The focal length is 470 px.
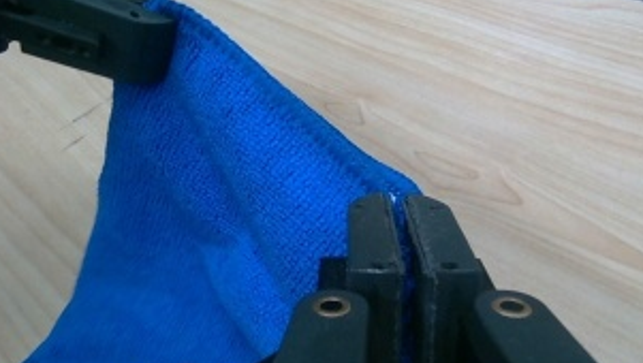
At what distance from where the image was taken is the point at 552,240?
200mm

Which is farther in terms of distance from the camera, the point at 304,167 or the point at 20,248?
the point at 20,248

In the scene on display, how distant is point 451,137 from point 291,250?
0.146 metres

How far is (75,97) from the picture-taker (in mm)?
344

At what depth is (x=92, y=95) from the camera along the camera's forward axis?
341 mm

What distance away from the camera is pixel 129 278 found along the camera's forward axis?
213 millimetres

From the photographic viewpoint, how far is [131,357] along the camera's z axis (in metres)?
0.194

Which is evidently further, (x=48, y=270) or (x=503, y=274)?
(x=48, y=270)

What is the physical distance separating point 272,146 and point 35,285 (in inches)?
6.90

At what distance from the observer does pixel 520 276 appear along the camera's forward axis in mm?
192

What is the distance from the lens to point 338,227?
118 mm

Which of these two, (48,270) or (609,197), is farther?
(48,270)

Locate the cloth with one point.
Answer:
[214,235]

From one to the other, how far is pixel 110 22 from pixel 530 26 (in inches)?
10.21

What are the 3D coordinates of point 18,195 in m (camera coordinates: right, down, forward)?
(-0.181, 0.009, 0.289)

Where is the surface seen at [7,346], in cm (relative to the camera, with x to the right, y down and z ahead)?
(-14.6, 7.8, 22.2)

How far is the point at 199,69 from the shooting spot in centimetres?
15.2

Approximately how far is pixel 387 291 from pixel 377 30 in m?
0.280
